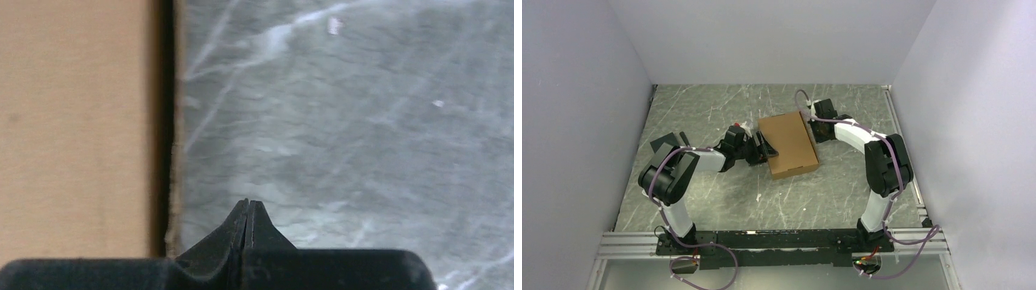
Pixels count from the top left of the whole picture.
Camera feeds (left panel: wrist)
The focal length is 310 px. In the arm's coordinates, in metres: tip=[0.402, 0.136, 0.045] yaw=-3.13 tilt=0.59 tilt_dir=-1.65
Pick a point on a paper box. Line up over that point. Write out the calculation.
Paper box: at (50, 128)
Going straight down, the gripper lands at: (249, 183)
Error right in the picture: about -0.108 m
Error up in the picture: about 0.034 m
Picture right, in the arm's axes = (cos(yaw), sin(yaw)) = (cos(-3.13), sin(-3.13)) = (-1.000, -0.012)
Picture up, in the arm's axes = (-sin(yaw), cos(yaw)) = (0.012, -1.000)
Move = error right * picture right + error up * picture up = -0.108 * (-1.000, -0.012) + 0.034 * (0.012, -1.000) = (0.108, -0.033) m
Target = tip + move = (0.402, 0.136) + (0.108, -0.033) = (0.510, 0.103) m
Distance to move = sqrt(0.108^2 + (-0.033)^2) = 0.113 m
Lined up before the move (within 0.02 m)? 0.113 >= 0.02, so no
